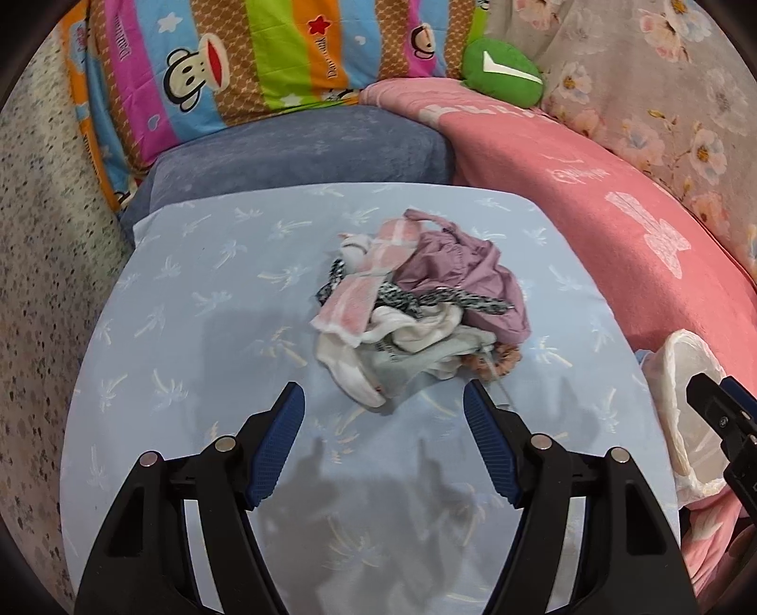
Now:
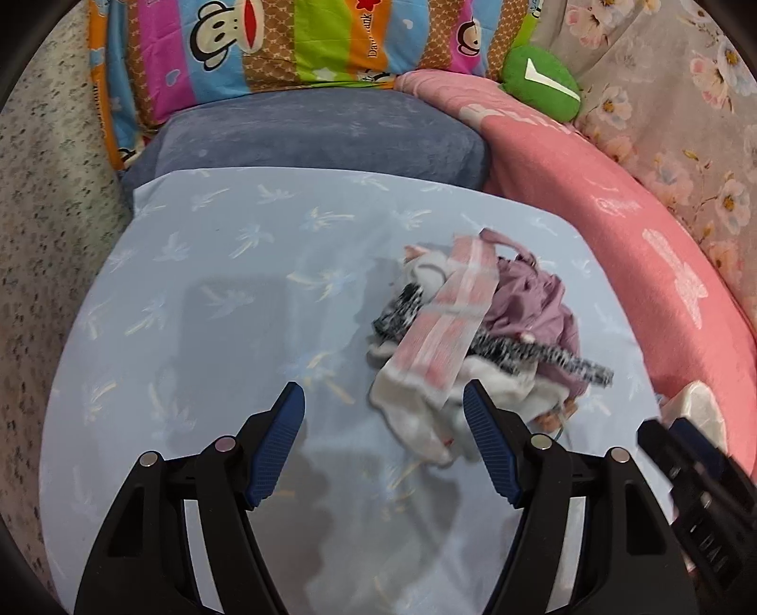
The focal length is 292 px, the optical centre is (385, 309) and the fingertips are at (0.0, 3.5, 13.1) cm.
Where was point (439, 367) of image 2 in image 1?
[351, 316]
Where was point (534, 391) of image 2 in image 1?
[453, 335]
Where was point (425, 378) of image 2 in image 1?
[341, 325]
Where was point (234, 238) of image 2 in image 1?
[216, 253]
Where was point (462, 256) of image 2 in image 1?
[386, 235]
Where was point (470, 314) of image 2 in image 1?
[379, 274]
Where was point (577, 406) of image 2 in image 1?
[522, 355]
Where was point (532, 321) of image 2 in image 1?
[458, 280]
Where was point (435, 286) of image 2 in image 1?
[357, 259]
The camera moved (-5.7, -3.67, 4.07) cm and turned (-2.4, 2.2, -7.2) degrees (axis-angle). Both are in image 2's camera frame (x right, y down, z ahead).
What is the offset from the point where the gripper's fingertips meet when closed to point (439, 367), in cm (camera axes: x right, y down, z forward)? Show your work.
Same point in image 1: (351, 316)
Lens distortion: small
Corrected for the turn = (351, 316) rotated by (2.4, -2.2, 7.2) degrees = (340, 299)
Parallax in x = 340 - 439 = -99 px
Pixels from centre = 340 - 385 = -45 px
Depth = (focal length * move right - pixels from centre * move ahead) / parallax = (292 * (-5.7) - (-45) * 4.07) / (-99) = (-1664.4 - (-183.15)) / (-99) = -1481.25 / (-99) = 15.0 cm
Right of the camera = (x - centre x) * depth / focal length = (439 - 385) * 15.0 / 292 = 2.8 cm
Down from the camera = (y - centre y) * depth / focal length = (367 - 309) * 15.0 / 292 = 3.0 cm
From the fingertips = (right, down, depth) - fingertips = (2.8, 3.0, 15.0) - (0.0, 3.5, 13.1) = (2.8, -0.5, 1.9) cm
Between the fingers? no
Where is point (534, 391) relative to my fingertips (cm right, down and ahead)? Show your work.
Same point in image 1: (453, 335)
Lens distortion: too large to triangulate
Depth: about 16.4 cm
Right of the camera: about 9.6 cm
Down from the camera: about 5.2 cm
From the fingertips = (right, down, depth) - fingertips = (9.6, 5.2, 16.4) - (0.0, 3.5, 13.1) = (9.6, 1.7, 3.3) cm
Between the fingers? no
